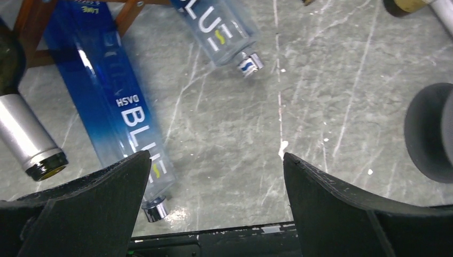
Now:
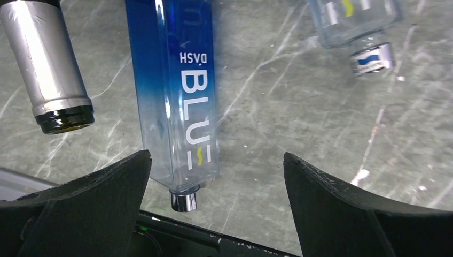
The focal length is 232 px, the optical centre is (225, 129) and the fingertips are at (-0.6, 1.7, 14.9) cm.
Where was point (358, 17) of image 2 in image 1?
[228, 43]
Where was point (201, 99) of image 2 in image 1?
[143, 128]
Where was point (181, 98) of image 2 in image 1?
[128, 132]
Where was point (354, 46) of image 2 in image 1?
[237, 60]
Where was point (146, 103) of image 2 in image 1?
[101, 147]
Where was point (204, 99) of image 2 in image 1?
[146, 127]
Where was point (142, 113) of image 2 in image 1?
[101, 155]
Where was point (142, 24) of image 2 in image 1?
[80, 87]
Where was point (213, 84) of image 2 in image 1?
[149, 115]
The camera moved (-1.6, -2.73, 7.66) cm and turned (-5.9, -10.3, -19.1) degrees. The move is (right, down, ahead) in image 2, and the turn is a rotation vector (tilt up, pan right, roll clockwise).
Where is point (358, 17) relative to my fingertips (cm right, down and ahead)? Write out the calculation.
In image 1: (228, 43)
Lens distortion: small
With the camera's turn undone = (228, 43) rotated by (5.9, 10.3, 19.1) degrees = (305, 25)
Disparity in x = 305 - 358 = -53 px
Pixels from centre = 305 - 225 = 80 px
Depth = (focal length × move right - pixels from centre × move ahead) / disparity = (232 × (-1.6) - 80 × 7.66) / (-53) = (-371.2 - 612.8) / (-53) = -984 / (-53) = 18.6 cm
Right of the camera ≈ 10.8 cm
Down from the camera ≈ -9.2 cm
Offset = (right, down, depth) - fingertips = (10.8, -9.2, 18.6) - (-0.6, 1.7, 14.9) = (11.4, -10.9, 3.7) cm
If I closed now, would that point be between the fingertips? no
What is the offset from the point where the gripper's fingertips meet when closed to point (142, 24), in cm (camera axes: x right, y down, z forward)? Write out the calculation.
In image 1: (80, 87)
Lens distortion: small
With the camera's turn undone = (80, 87) rotated by (5.9, 10.3, 19.1) degrees = (152, 30)
Disparity in x = 152 - 142 = 10 px
Pixels from centre = 152 - 225 = -73 px
Depth = (focal length × move right - pixels from centre × move ahead) / disparity = (232 × (-1.6) - (-73) × 7.66) / 10 = (-371.2 - (-559.18)) / 10 = 187.98 / 10 = 18.8 cm
Right of the camera ≈ -6.9 cm
Down from the camera ≈ -8.6 cm
Offset = (right, down, depth) - fingertips = (-6.9, -8.6, 18.8) - (-0.6, 1.7, 14.9) = (-6.3, -10.3, 3.9) cm
If I closed now, would that point be between the fingertips? no
